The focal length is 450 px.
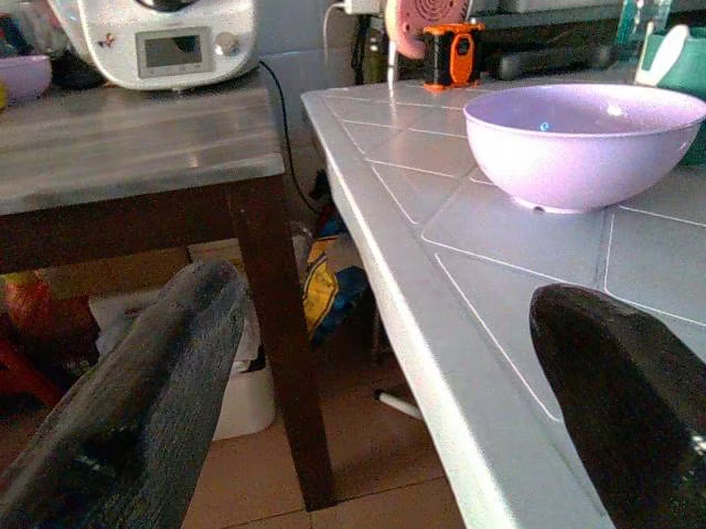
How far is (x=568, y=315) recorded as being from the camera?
8.7cm

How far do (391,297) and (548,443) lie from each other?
112mm

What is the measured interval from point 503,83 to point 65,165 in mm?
592

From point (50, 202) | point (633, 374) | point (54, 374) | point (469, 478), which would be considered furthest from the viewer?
point (54, 374)

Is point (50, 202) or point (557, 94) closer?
point (557, 94)

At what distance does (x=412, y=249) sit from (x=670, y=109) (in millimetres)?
198

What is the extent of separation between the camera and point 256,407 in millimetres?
951

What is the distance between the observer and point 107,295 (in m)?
0.995

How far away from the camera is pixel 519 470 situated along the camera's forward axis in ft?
0.481

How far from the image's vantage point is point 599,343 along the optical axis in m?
0.077

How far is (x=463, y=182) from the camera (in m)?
0.356

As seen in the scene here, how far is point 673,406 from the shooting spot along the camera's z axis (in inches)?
2.39

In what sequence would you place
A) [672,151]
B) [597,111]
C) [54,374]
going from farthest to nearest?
[54,374] → [597,111] → [672,151]

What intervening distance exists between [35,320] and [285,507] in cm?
70.0

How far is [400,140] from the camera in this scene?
467 millimetres

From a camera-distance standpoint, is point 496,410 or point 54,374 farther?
point 54,374

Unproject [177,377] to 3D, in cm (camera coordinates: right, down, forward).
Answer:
(-2.6, 1.7, 6.6)

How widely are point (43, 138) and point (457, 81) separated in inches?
22.36

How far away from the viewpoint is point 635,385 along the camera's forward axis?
0.067 meters

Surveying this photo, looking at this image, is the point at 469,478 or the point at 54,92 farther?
the point at 54,92

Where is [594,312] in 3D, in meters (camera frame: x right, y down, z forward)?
(0.044, 0.009, 0.081)

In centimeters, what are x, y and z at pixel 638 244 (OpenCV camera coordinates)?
(16.6, -1.0, 25.9)
